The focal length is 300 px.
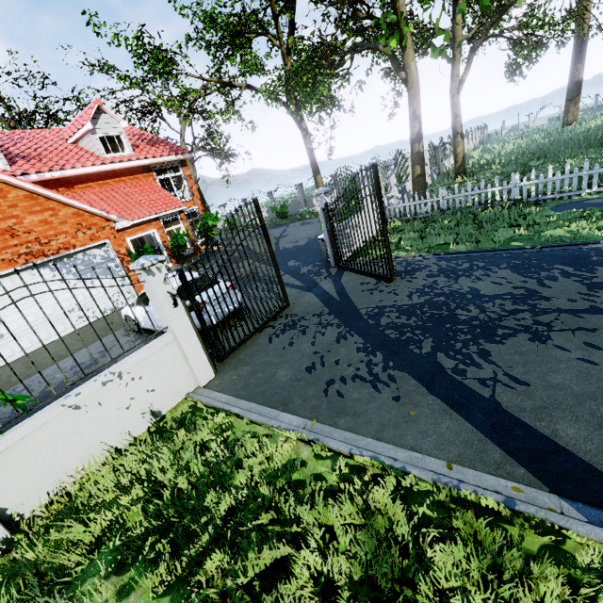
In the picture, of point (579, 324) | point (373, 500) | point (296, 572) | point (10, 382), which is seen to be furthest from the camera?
point (10, 382)

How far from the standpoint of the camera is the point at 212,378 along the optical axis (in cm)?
605

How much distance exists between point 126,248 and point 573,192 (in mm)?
19001

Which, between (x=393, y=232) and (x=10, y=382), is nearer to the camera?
(x=10, y=382)

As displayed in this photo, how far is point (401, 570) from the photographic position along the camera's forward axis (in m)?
2.46

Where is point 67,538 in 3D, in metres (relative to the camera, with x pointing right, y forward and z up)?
(-2.76, 3.55, -2.79)

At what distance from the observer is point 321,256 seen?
12.1 meters

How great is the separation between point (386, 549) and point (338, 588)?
20.5 inches

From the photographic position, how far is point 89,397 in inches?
175

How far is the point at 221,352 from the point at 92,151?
659 inches

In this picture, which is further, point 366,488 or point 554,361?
point 554,361

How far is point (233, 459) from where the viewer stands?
3990 millimetres

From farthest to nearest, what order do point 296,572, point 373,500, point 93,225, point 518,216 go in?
1. point 93,225
2. point 518,216
3. point 373,500
4. point 296,572

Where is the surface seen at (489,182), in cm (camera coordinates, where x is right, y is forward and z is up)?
(936, 1501, 593)

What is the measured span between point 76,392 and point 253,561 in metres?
3.36

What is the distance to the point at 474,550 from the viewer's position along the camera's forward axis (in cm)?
233

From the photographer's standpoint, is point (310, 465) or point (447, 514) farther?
point (310, 465)

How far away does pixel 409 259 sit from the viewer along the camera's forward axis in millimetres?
9273

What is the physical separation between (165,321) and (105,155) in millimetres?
16339

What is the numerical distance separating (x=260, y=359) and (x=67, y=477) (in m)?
3.39

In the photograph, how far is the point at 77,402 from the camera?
14.2 ft

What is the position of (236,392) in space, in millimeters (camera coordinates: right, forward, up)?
(-1162, 5430, -1637)

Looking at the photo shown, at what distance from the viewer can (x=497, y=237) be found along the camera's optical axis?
8.75m
